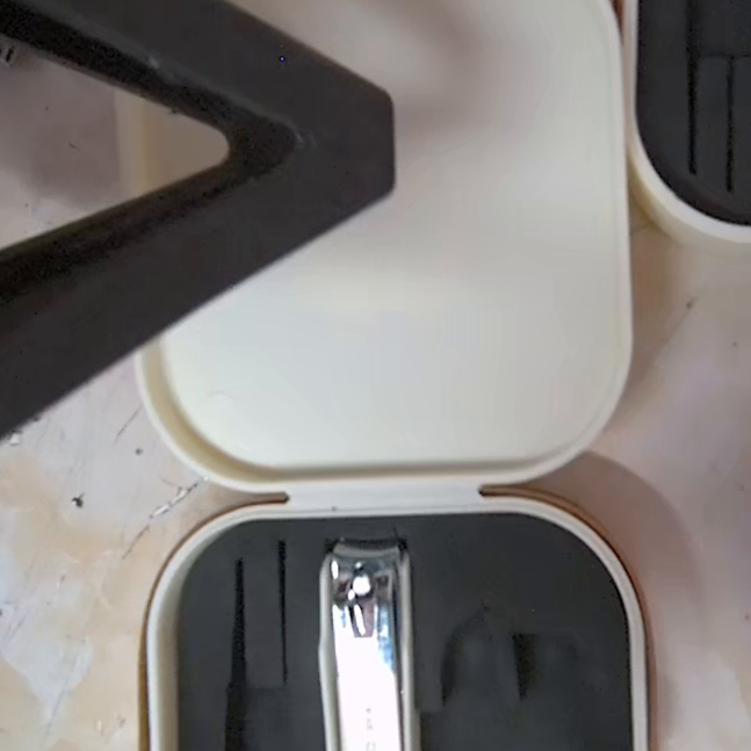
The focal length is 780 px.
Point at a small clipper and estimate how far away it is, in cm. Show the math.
Location: (367, 569)
Edges: (326, 740), (416, 736)
Span in pixels = sqrt((416 - 326)^2 + (740 - 736)^2) = 90 px
True span: about 1.9 cm
Distance = focal length * true span / span in pixels = 780 * 1.9 / 90 = 16.5 cm
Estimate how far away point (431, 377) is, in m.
0.170
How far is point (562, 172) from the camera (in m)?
0.172
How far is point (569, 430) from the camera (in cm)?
16.7
